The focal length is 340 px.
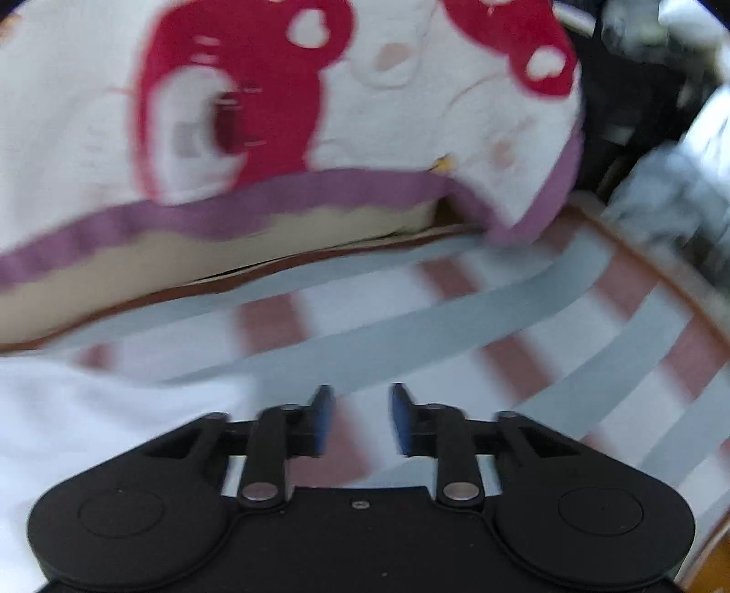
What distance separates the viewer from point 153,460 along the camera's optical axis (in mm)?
61

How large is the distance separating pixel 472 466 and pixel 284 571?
0.044m

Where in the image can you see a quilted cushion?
(274, 114)

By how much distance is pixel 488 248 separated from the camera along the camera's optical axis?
31.2cm

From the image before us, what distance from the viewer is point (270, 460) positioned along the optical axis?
0.222ft

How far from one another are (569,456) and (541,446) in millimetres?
14

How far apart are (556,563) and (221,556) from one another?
0.051m

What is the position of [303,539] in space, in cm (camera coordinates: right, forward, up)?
(-0.9, 4.6, -3.5)

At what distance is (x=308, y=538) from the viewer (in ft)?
0.152

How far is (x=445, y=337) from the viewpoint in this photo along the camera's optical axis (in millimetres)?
249

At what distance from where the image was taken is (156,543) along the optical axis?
0.038 meters

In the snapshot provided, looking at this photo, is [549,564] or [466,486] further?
[466,486]

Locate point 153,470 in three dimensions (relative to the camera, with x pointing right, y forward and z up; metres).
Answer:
(-0.043, 0.057, -0.032)

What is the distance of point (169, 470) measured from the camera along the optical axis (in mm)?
58

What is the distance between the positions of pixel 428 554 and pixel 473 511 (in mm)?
14

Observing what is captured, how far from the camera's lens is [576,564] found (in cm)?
3.3

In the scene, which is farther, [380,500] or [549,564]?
[380,500]
